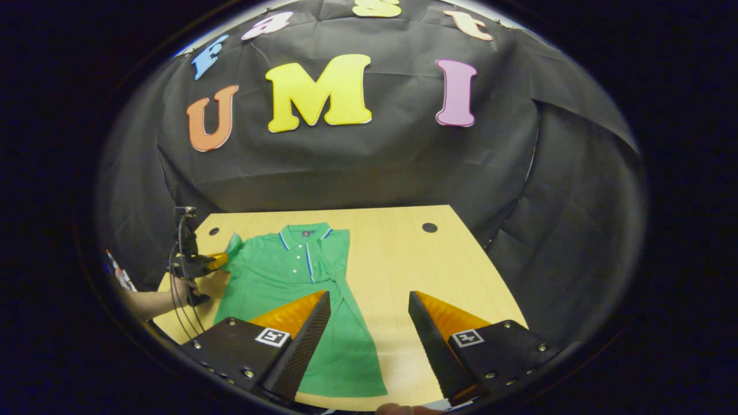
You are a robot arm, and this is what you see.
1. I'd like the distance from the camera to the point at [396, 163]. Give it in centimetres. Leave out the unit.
57
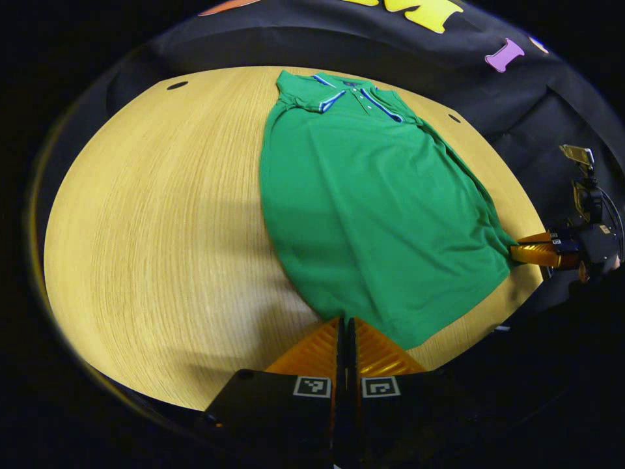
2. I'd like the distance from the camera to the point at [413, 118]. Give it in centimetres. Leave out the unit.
30
